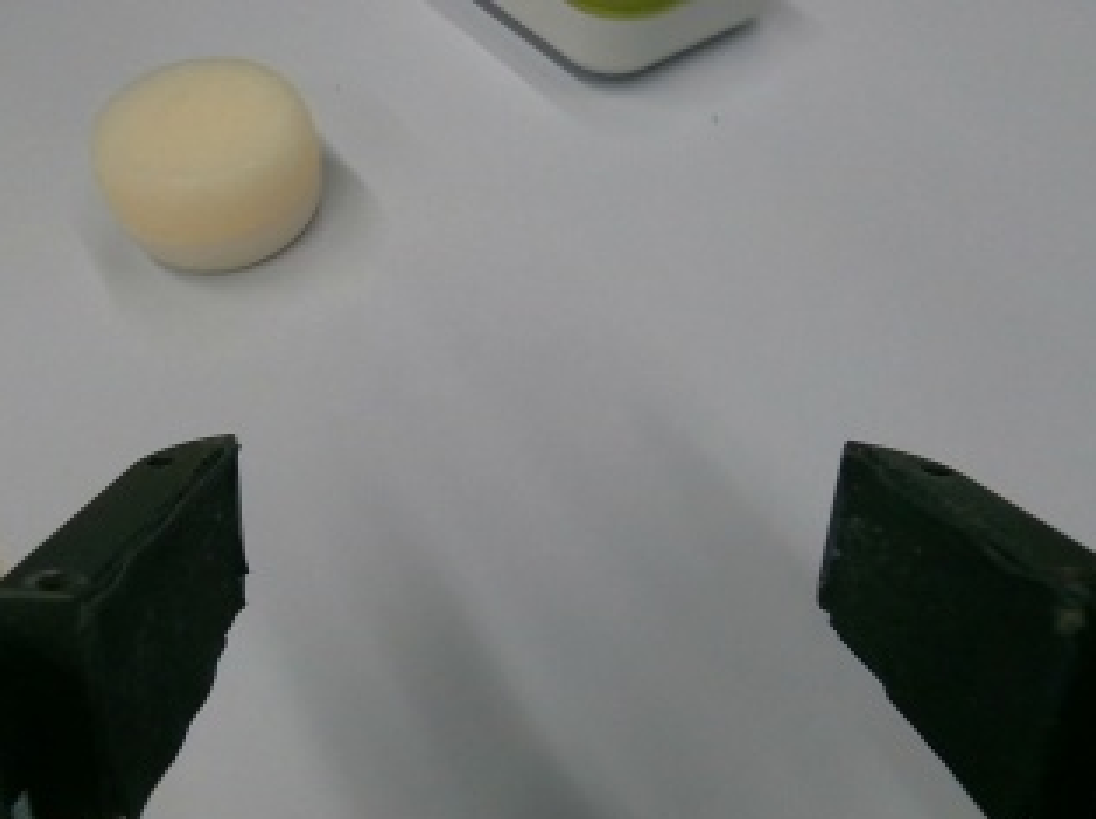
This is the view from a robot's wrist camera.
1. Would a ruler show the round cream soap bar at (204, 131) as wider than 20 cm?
Nope
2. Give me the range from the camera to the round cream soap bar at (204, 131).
The depth is 0.211 m.
